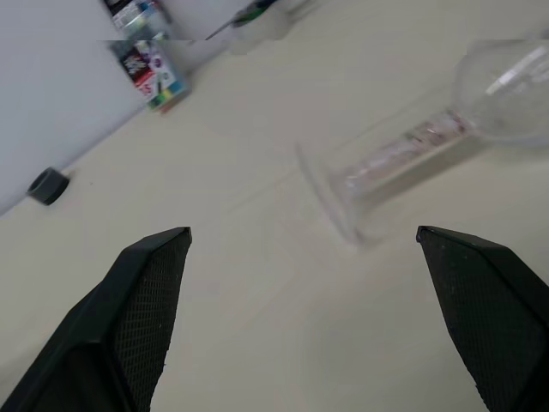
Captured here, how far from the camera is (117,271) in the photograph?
6.9 cm

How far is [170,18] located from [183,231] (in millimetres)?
565

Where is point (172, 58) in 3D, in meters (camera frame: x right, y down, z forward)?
(-0.163, -0.249, 0.569)

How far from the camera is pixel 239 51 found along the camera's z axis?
0.558 meters

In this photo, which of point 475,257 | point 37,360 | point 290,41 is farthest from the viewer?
point 290,41

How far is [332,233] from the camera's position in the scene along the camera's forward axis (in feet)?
0.756

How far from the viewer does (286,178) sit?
29.4 cm

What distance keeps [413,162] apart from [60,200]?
58.7cm

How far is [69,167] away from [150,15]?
1.135 ft

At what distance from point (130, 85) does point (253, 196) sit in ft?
1.487

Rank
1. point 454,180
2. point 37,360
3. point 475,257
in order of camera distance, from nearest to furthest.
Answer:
1. point 37,360
2. point 475,257
3. point 454,180

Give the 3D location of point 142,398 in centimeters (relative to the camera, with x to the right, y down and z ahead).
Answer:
(-2.5, 3.8, 6.6)

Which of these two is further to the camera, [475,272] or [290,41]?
[290,41]

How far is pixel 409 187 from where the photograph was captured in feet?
0.717

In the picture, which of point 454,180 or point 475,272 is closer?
point 475,272

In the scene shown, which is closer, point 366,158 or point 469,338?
point 469,338

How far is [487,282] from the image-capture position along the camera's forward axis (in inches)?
2.78

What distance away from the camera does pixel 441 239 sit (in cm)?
9.0

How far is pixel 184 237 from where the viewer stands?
0.097m

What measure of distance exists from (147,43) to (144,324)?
553mm

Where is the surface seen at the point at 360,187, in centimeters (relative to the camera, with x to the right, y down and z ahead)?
(6.2, -1.2, 23.0)

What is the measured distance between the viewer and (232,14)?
56.0cm
